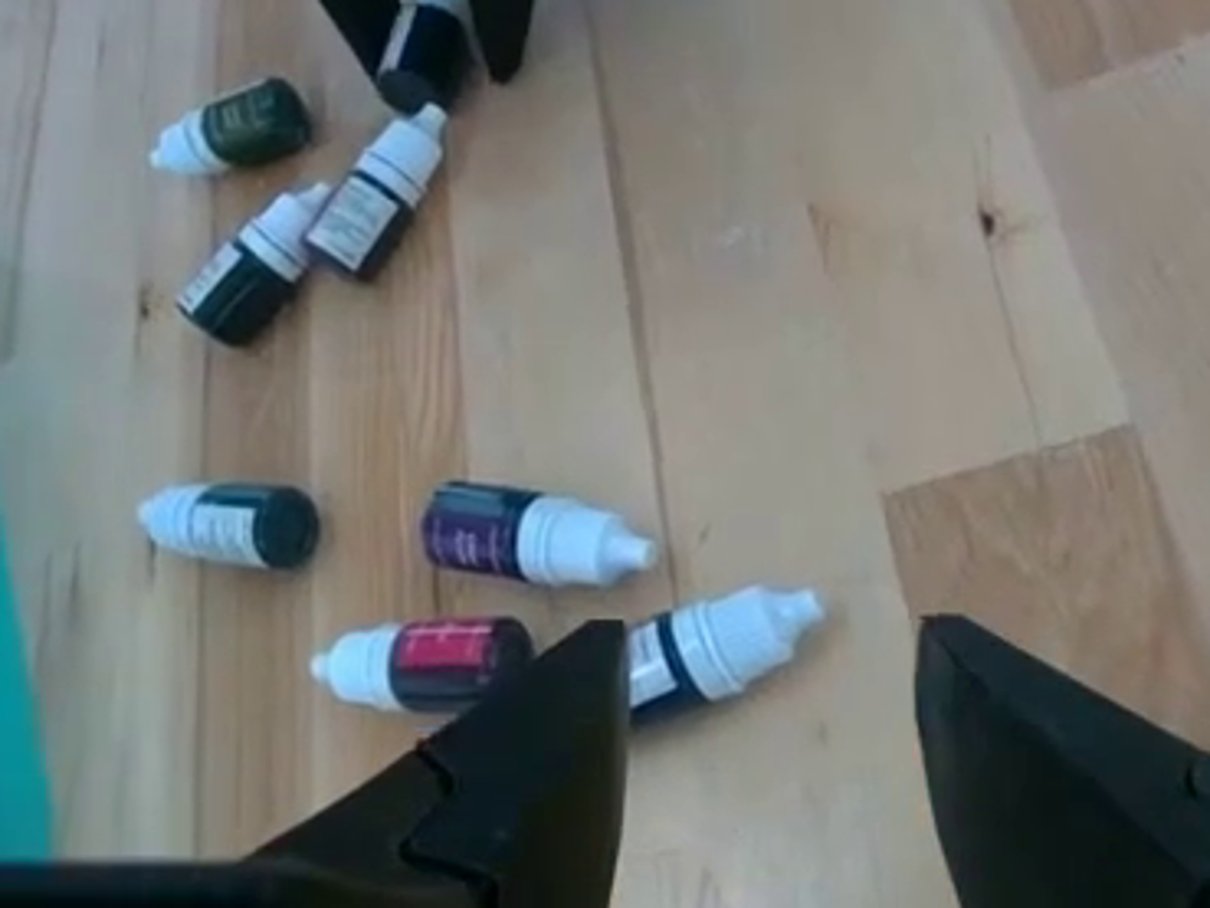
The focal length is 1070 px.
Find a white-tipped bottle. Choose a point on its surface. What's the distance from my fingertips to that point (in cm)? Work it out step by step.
Where the fingertips would meet: at (780, 672), depth ≈ 11.0 cm
White-tipped bottle: at (716, 644), depth ≈ 18.7 cm
Ahead = object depth - fingertip depth = 18.7 - 11.0 = 7.7 cm
Right of the fingertips ≈ -0.4 cm
Down from the fingertips ≈ 0.9 cm
Distance = √(ahead² + right² + down²) = √(7.7² + (-0.4)² + 0.9²) = 7.8 cm
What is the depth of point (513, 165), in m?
0.266
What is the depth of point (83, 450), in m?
0.292
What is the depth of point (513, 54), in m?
0.268
